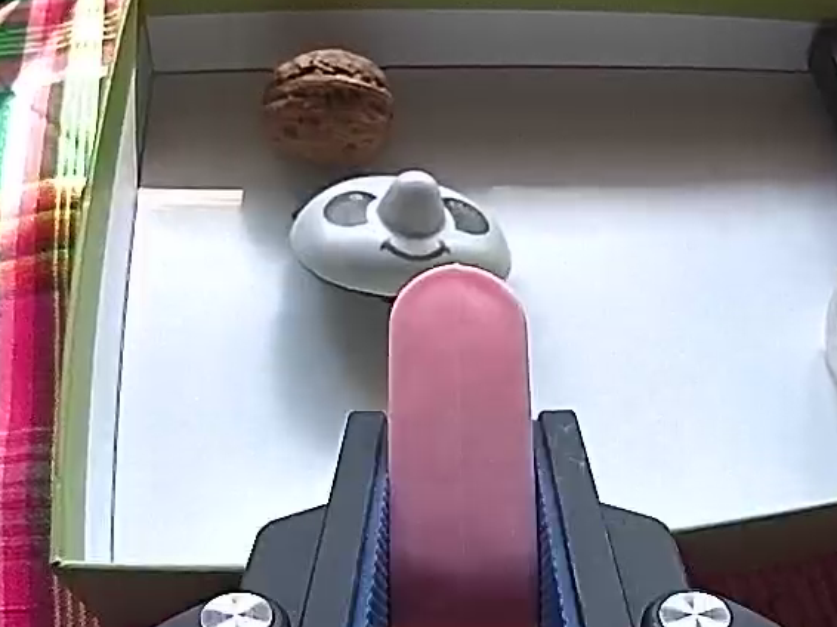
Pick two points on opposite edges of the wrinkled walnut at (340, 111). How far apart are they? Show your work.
Real size ≈ 3.0 cm
Edges: (263, 111), (392, 111)
Size in the image = 392 − 263 = 129 px
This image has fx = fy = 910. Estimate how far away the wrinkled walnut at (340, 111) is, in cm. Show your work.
Distance = focal length × real size / size in the image = 910 × 3.0 / 129 = 21.2 cm
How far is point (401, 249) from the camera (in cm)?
17.8
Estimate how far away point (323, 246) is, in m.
0.178
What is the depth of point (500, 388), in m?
0.111
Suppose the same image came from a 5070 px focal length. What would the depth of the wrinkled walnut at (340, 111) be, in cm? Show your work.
Distance = focal length × real size / size in the image = 5070 × 3.0 / 129 = 117.9 cm
